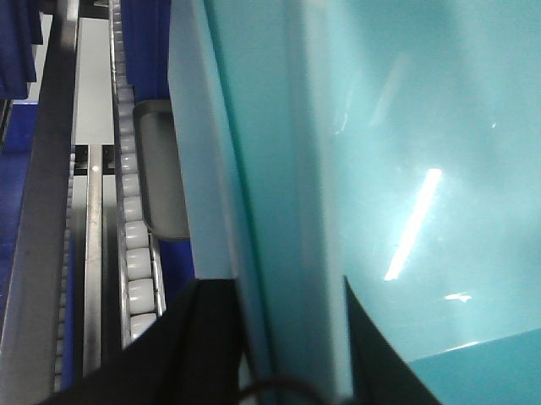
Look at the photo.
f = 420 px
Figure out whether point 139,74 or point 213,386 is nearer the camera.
Point 213,386
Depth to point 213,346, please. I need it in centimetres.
8.2 centimetres
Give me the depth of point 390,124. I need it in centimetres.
21.6 centimetres
